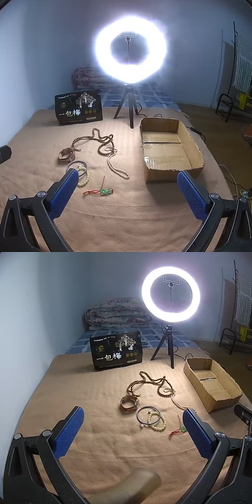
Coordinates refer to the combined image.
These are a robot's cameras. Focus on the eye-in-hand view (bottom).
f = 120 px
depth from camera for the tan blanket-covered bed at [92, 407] About 38.4 cm
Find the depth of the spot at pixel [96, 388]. About 45.9 cm
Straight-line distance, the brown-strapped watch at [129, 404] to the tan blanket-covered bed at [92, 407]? About 12.3 cm
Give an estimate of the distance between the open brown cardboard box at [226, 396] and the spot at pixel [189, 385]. About 17.6 cm
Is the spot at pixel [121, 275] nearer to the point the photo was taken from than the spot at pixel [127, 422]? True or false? False
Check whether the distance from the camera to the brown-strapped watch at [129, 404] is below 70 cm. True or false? True
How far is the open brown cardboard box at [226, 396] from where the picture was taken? About 35.1 cm
